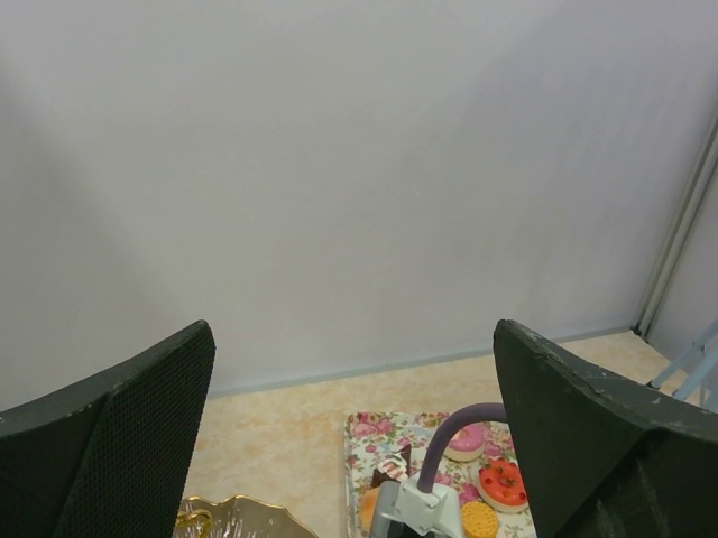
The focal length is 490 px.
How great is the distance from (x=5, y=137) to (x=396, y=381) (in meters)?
0.639

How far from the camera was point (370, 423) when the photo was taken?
2.366ft

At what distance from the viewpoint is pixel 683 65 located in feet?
2.517

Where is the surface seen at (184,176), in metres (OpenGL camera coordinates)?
(-0.226, 0.120, -0.623)

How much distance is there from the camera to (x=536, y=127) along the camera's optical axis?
2.443ft

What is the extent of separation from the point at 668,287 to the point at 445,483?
65.2cm

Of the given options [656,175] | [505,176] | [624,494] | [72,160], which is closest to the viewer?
[624,494]

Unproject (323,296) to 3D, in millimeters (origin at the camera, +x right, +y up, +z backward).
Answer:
(-57, -43, -770)

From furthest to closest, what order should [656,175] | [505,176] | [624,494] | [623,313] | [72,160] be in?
[623,313] → [656,175] → [505,176] → [72,160] → [624,494]

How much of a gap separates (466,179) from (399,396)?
360 mm

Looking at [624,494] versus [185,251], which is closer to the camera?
[624,494]

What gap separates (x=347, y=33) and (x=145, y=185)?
31.9 cm

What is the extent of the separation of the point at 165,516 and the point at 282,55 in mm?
578

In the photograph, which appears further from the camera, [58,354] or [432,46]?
[58,354]

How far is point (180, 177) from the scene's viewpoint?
0.623 metres

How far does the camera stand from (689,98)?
2.628 ft

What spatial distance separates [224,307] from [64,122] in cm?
32.0

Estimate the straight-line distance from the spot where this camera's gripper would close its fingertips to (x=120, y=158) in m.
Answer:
0.552

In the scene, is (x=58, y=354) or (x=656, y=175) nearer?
(x=58, y=354)

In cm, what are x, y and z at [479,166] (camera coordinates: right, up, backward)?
(18.5, 15.8, -74.6)

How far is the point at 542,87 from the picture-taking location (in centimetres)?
71.5

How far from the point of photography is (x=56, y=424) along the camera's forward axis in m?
0.072

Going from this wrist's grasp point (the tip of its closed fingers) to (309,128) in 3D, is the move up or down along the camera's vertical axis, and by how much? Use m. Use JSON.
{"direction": "up", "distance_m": 0.206}

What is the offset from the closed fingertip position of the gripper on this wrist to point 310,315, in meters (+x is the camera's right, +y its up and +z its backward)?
(-0.077, -0.055, -0.631)

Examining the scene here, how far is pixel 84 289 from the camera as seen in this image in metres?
0.652

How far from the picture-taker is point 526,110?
725mm

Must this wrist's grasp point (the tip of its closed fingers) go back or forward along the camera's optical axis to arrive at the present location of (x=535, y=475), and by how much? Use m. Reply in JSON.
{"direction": "back", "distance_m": 0.034}
